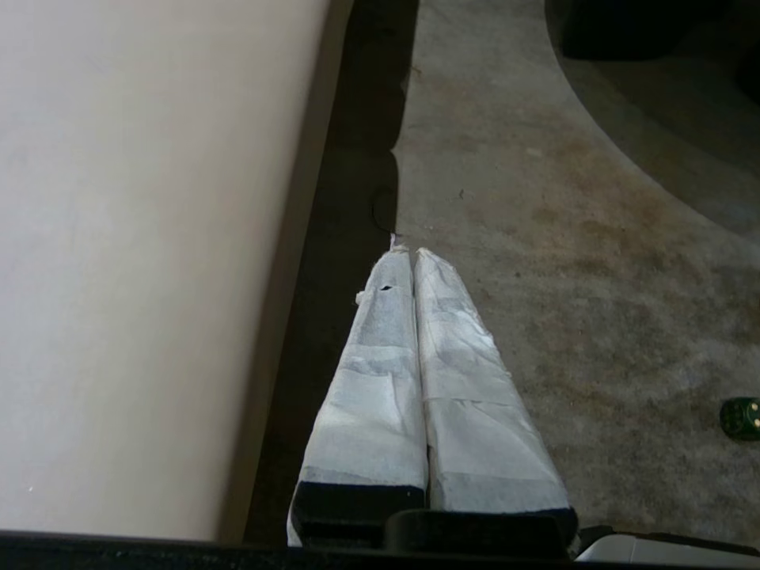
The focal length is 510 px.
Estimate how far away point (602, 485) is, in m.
0.691
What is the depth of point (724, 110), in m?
1.014
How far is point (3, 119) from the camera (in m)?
0.309
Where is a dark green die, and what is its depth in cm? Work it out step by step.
Location: (750, 424)
Edges: (749, 397), (749, 440)
Size in pixels = 440 - 397 = 43 px
Actual size ≈ 5.9 cm
Depth = focal length · actual size / size in pixels = 510 · 5.9 / 43 = 70.0 cm
